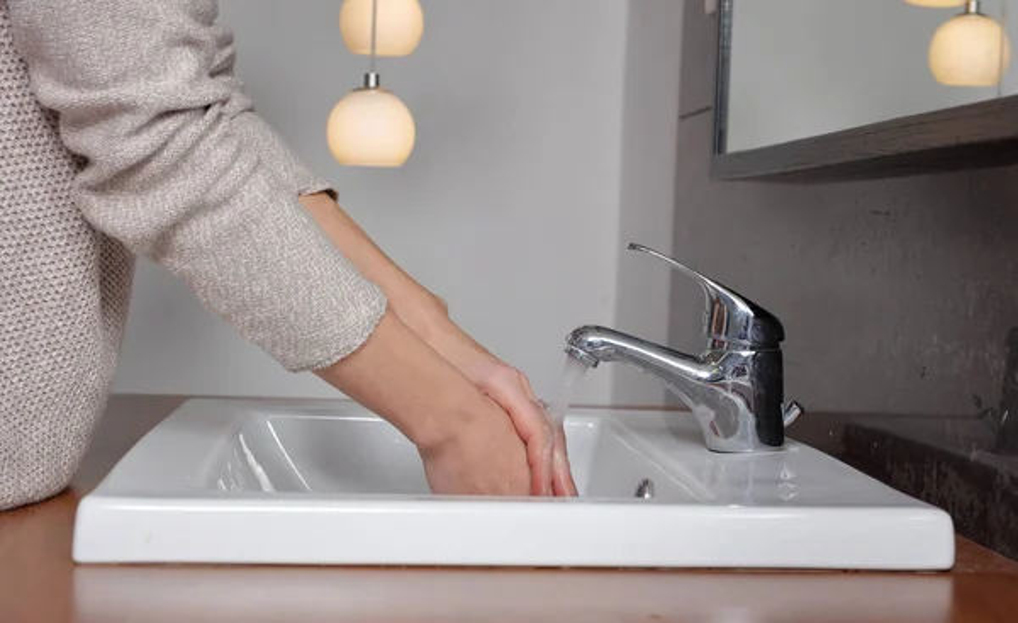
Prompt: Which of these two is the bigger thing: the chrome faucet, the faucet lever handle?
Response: the chrome faucet

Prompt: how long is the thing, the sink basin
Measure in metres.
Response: 0.48 m

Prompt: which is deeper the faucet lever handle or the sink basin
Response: the faucet lever handle

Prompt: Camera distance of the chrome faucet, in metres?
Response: 1.26 m

